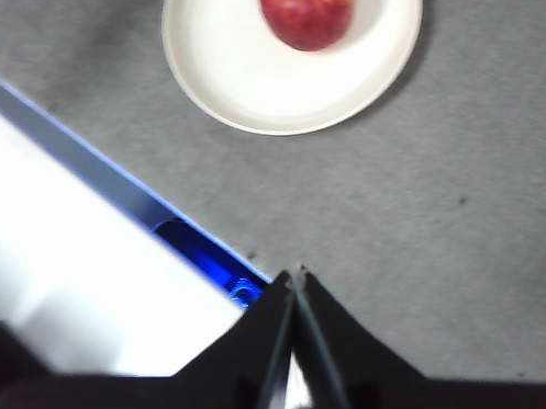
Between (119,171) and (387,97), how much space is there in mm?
226

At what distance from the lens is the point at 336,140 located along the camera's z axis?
1.261ft

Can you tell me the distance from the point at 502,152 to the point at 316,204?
14.3cm

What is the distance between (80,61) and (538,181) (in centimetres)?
38.4

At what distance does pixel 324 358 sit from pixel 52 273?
1.219 ft

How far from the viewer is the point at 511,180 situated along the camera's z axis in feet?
1.160

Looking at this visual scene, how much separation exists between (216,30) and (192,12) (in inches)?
0.96

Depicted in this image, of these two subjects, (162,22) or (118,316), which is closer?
(118,316)

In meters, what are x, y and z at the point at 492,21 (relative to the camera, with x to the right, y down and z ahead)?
(0.170, -0.142, 0.372)

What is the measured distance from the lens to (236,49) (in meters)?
0.407

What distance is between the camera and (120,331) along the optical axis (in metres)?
0.395

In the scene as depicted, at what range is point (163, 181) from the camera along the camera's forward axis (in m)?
0.406

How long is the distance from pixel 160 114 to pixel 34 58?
131 millimetres

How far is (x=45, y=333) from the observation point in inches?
15.88

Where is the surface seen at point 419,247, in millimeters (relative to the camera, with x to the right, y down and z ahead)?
(108, 32, 361)

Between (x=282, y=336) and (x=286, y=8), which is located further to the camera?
(x=286, y=8)

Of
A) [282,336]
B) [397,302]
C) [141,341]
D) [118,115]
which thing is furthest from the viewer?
[118,115]

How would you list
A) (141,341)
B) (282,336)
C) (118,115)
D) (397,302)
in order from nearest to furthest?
1. (282,336)
2. (397,302)
3. (141,341)
4. (118,115)

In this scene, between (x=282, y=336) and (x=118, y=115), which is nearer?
(x=282, y=336)

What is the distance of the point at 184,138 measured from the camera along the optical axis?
0.408 metres

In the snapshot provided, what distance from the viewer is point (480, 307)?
13.67 inches

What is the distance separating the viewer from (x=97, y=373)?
0.386 metres

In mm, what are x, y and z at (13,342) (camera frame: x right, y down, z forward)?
(-198, 106, 397)
